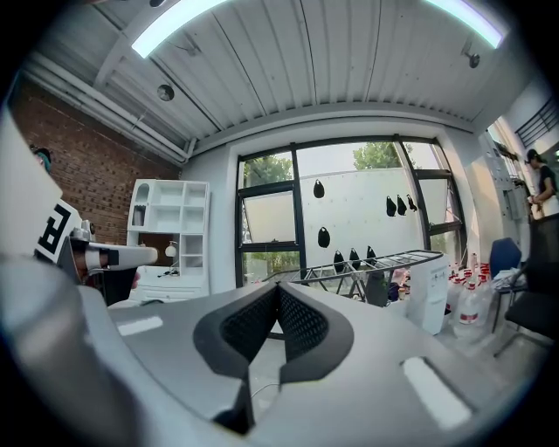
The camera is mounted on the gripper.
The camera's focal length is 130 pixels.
- Tell me if pixel (347, 244) is nearer to the camera than 0.9 metres. Answer in JSON.
- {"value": false}
- Is pixel (377, 291) further away from the camera than pixel (179, 136)? Answer in JSON.
- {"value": false}
- From the camera, how far is pixel (336, 286), in m? Answer in JSON.
- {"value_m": 1.51}
- Tell me if pixel (206, 278) is beyond 0.61 metres from the camera. Answer in JSON.
- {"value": true}
- Find the depth of pixel (247, 137). Give it in m. Answer in JSON.
- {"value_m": 1.78}
- distance pixel (247, 137) and pixel (206, 278)
Give it in m. Answer in JSON.
- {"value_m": 2.01}
- Work out how far pixel (221, 126) is from the camera's viewpoint. Give it in m. Answer in JSON.
- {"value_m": 1.74}
- Checking: how far is pixel (377, 291) from pixel (221, 126), in m? Answer in JSON.
- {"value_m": 3.03}
